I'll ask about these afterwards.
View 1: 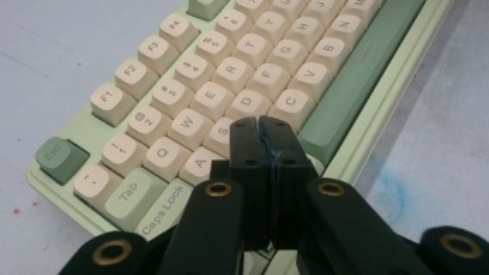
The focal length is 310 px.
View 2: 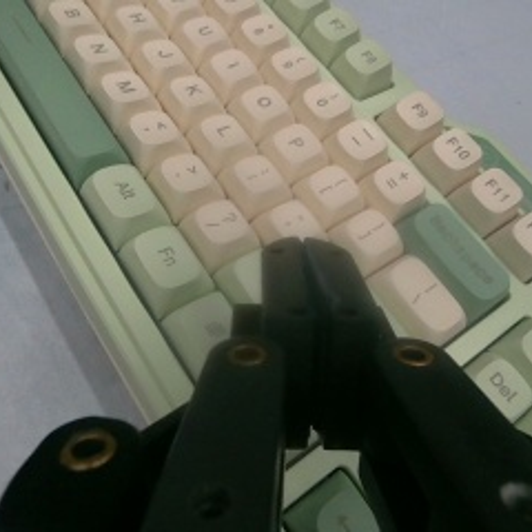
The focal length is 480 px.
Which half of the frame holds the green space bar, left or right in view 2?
Left.
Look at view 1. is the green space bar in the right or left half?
Right.
